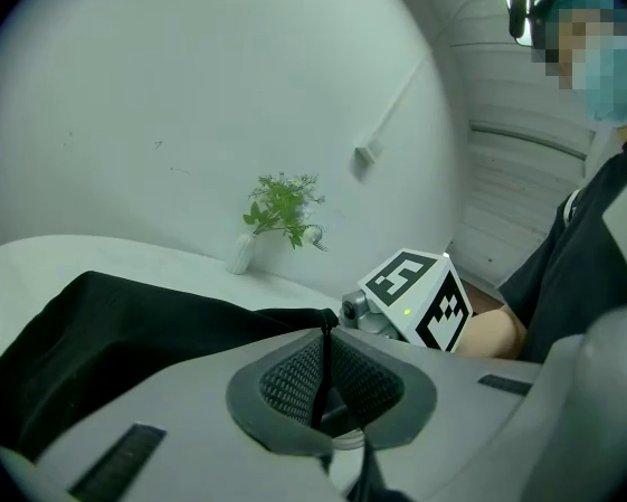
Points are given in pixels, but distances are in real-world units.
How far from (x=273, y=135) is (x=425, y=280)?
492mm

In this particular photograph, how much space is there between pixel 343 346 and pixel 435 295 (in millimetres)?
66

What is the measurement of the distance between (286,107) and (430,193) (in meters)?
1.138

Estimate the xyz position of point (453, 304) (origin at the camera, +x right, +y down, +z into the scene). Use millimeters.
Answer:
(99, 39, 96)

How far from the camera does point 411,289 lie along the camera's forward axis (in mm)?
105

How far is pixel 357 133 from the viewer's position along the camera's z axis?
53.1cm

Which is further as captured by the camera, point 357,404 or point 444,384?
point 357,404

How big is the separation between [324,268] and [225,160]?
1.800ft

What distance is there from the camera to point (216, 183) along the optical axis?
390 mm

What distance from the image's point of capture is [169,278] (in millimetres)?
287

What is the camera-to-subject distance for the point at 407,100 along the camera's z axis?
0.569m

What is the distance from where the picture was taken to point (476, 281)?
284.3 centimetres

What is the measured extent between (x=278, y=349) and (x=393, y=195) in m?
0.904

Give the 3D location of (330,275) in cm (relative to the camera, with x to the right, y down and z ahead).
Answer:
(7.7, 11.5, 77.7)

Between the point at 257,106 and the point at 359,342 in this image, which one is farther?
the point at 257,106

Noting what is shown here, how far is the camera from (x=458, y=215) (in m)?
1.729

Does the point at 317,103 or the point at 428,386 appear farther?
the point at 317,103

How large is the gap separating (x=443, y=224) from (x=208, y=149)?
1.934 m

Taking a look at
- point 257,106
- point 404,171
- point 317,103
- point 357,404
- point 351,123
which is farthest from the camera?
point 404,171

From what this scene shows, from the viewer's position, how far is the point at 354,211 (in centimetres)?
69.1

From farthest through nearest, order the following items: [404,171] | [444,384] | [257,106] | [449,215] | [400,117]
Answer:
[449,215] → [404,171] → [400,117] → [257,106] → [444,384]

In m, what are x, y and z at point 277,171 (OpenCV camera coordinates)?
(-0.106, -0.230, 0.460)

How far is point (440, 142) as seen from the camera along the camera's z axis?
2.821 ft
